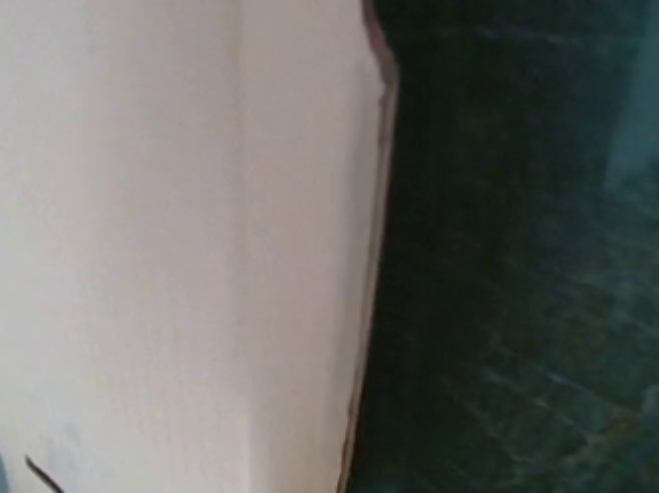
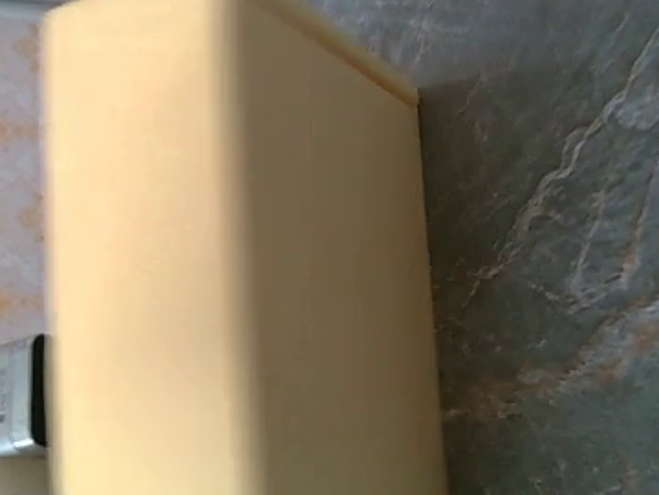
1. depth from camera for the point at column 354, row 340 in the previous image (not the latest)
8.1 centimeters
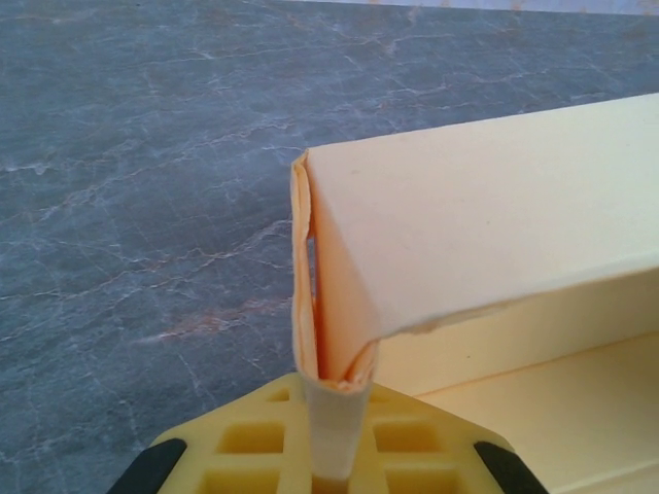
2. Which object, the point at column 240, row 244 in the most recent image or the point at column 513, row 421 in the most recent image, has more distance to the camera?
the point at column 240, row 244 in the most recent image
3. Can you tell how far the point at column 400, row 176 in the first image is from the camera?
7.7 centimeters
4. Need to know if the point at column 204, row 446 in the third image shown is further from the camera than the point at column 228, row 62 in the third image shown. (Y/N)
N
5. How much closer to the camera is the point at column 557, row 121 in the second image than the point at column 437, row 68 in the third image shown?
14.1 centimeters
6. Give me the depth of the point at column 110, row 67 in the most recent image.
26.1 centimeters
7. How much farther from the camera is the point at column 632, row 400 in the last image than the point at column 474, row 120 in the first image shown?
7.8 centimeters
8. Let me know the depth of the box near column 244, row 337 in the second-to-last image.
12.7 centimeters
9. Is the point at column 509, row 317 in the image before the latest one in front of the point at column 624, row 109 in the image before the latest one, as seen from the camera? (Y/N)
N
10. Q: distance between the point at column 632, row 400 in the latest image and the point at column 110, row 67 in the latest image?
32.6 centimeters
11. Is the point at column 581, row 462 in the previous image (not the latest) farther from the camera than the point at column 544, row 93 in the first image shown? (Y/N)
Y
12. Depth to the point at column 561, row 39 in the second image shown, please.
15.5 centimeters
